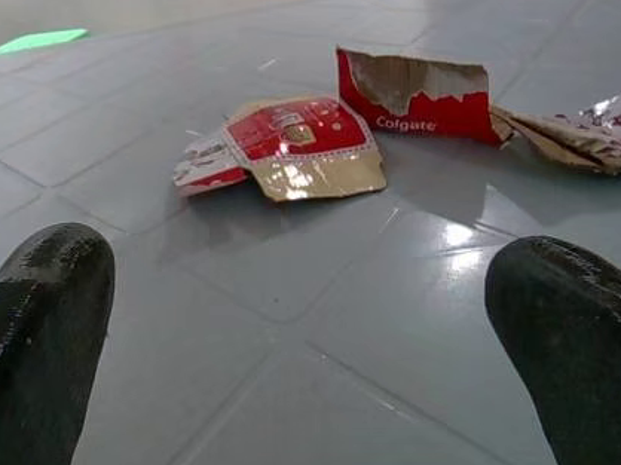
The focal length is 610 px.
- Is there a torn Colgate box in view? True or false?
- true
